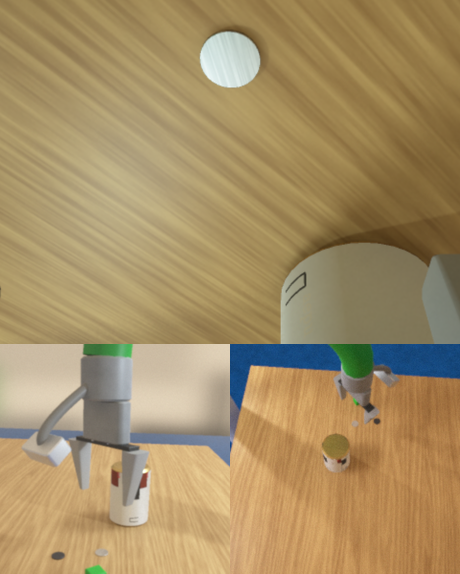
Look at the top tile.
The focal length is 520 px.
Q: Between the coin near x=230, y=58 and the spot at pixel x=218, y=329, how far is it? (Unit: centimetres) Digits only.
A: 15.8
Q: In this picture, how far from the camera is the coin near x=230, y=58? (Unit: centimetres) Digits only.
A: 18.0
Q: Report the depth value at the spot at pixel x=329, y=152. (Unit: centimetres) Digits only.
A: 20.2
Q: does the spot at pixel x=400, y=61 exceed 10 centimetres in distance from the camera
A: Yes.
